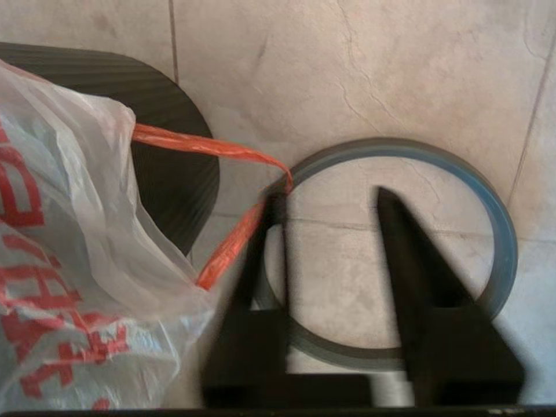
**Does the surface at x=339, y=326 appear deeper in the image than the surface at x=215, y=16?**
yep

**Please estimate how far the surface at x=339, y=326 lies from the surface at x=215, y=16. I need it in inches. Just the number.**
12.9

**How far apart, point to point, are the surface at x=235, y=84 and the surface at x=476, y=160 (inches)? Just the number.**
8.7

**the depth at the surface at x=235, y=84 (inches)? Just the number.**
12.7

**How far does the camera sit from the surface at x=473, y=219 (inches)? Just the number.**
13.2

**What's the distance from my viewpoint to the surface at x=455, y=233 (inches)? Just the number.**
13.5

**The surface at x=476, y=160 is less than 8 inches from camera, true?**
nope

